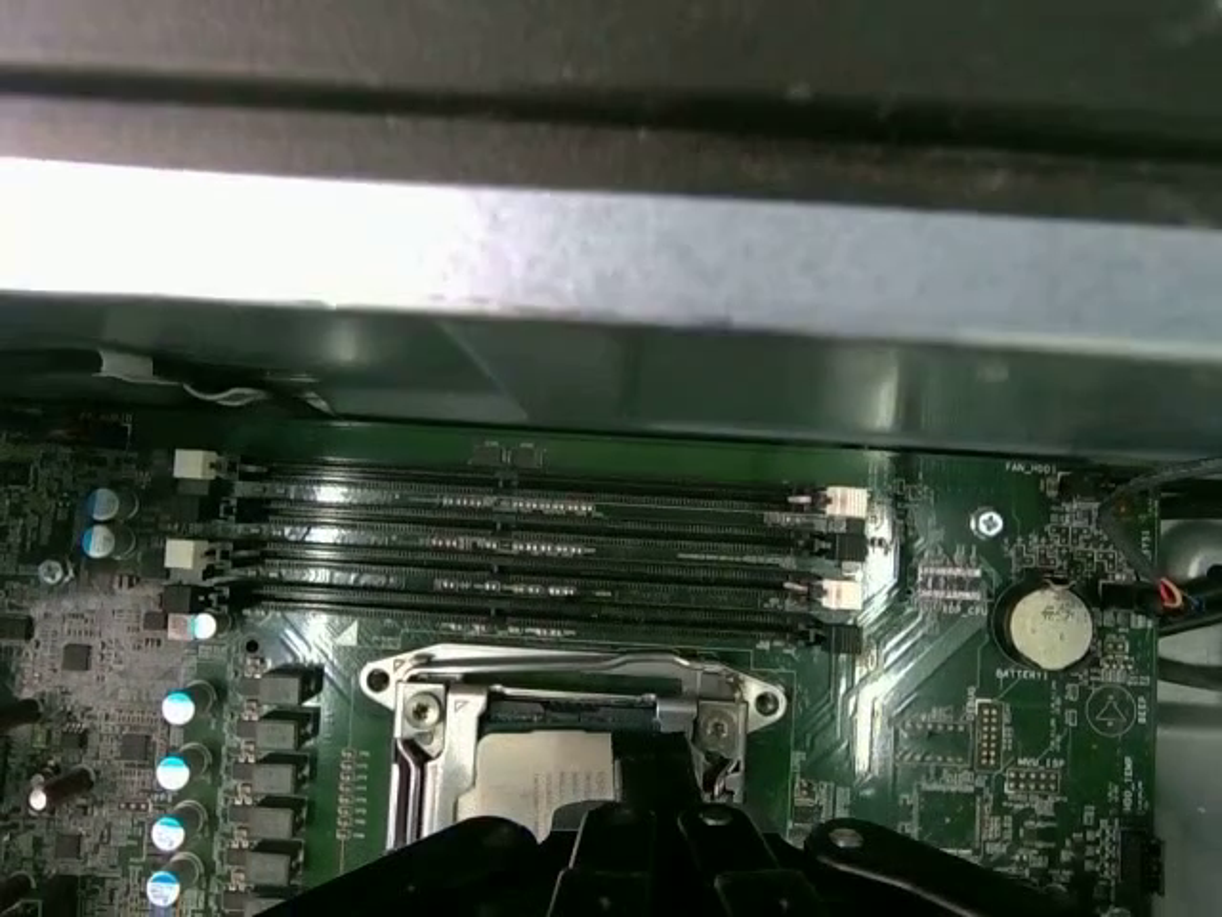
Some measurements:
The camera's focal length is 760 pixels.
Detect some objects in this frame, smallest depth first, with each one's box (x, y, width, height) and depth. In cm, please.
silver screw: [829, 827, 34, 23]; 10.8 cm
green motherboard: [0, 411, 1157, 504]; 16.8 cm
cylindrical capacitor: [27, 766, 68, 46]; 17.0 cm
cylindrical capacitor: [160, 680, 56, 46]; 17.5 cm
cylindrical capacitor: [151, 800, 57, 54]; 17.6 cm
cylindrical capacitor: [189, 611, 42, 29]; 17.6 cm
cylindrical capacitor: [80, 523, 56, 37]; 17.7 cm
cylindrical capacitor: [145, 852, 59, 55]; 17.7 cm
cylindrical capacitor: [86, 487, 53, 35]; 17.7 cm
cylindrical capacitor: [157, 743, 55, 48]; 17.8 cm
silver screw: [405, 692, 38, 40]; 17.9 cm
black RAM slot: [239, 562, 572, 49]; 18.4 cm
black RAM slot: [218, 523, 595, 46]; 18.4 cm
black RAM slot: [235, 481, 588, 48]; 18.4 cm
silver screw: [970, 508, 34, 31]; 18.5 cm
black cable: [1157, 657, 65, 35]; 19.7 cm

